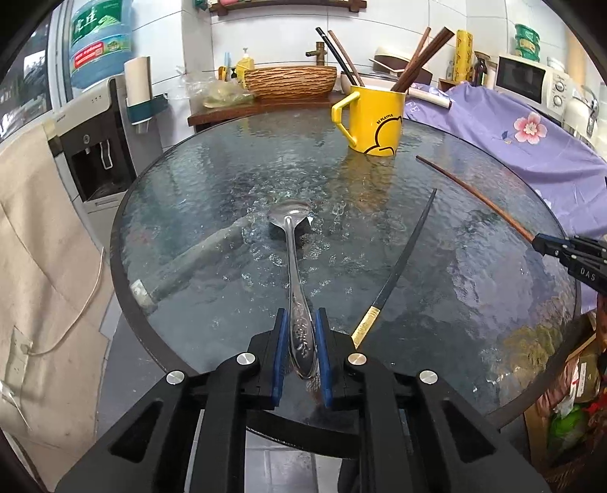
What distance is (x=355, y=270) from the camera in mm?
162

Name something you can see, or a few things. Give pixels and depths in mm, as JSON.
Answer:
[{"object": "spoon", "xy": [294, 262], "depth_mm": 161}, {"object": "counter", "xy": [197, 197], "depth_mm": 239}]

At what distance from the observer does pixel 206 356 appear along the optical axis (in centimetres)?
11.7

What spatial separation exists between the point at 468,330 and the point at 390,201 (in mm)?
150

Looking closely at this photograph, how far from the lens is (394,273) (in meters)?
0.159

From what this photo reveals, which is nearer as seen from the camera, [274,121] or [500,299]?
[500,299]

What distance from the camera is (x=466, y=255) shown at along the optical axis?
0.560 ft

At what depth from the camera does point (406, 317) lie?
5.23 inches

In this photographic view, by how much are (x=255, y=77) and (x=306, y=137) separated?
1.868 ft

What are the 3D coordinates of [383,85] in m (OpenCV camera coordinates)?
(0.297, -0.631, 0.654)

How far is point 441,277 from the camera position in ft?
0.509

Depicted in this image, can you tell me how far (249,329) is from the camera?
0.131 metres

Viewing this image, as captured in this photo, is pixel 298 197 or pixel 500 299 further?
pixel 298 197

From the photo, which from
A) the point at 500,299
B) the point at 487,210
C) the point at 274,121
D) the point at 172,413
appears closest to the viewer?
the point at 172,413

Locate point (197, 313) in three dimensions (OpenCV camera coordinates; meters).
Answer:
(-0.069, 0.038, 0.137)

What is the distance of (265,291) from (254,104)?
0.824m

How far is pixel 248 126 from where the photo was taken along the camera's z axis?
1.511 feet

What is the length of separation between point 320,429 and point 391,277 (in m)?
0.110
